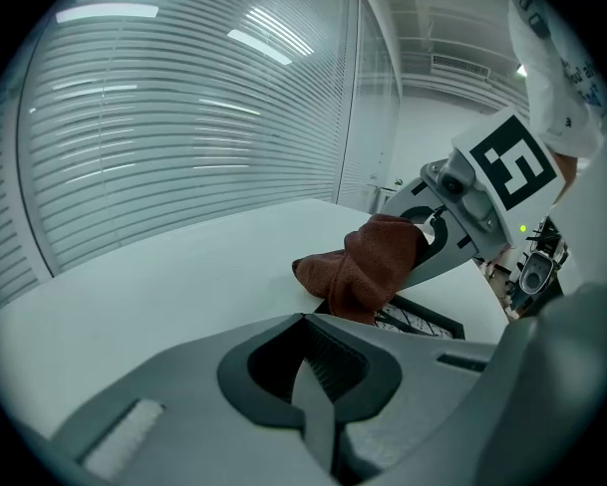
Give the range difference of point (418, 144) relative to point (273, 300). A rough figure will do. Write numbers in words.
Answer:
Sixty-five inches.
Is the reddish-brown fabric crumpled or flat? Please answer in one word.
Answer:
Crumpled
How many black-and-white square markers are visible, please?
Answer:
There is one black-and-white square marker visible.
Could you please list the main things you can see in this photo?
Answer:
I can see a reddish-brown cloth, a white table, grey grippers, a black-and-white square marker, a dark-framed object under the cloth, window blinds and part of a person.
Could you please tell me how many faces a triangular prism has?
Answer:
Five faces
In terms of depth, which comes first from the camera: point (281, 269) or the cloth at (363, 269)?
Answer:
The cloth at (363, 269).
